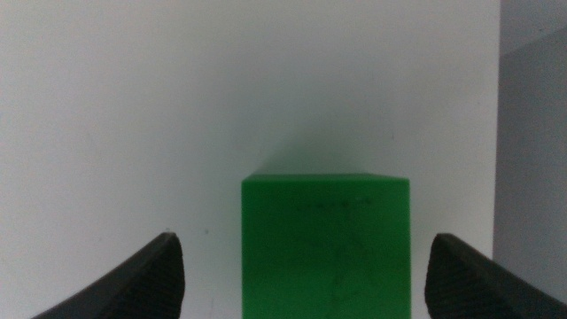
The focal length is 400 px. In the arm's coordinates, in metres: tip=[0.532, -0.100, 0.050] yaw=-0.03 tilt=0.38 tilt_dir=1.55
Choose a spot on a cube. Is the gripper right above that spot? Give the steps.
Cube: at (325, 244)
Spot straight below the gripper: (306, 265)
Gap right in the image ≈ 0.006 m
Gap up in the image ≈ 0.006 m
Image right, in the arm's axes = (cos(yaw), sin(yaw)) = (cos(-0.03), sin(-0.03)) = (1.000, -0.030)
Image up, in the arm's axes = (-sin(yaw), cos(yaw)) = (0.030, 1.000)
Move = gap right * image right + gap up * image up = 0.006 * (1.000, -0.030) + 0.006 * (0.030, 1.000) = (0.006, 0.006) m
New position = tip + move = (0.532, -0.100) + (0.006, 0.006) = (0.538, -0.094) m
Length of the move = sqrt(0.006^2 + 0.006^2) = 0.008 m
Lined up (within 0.02 m)? 0.008 < 0.02, so yes
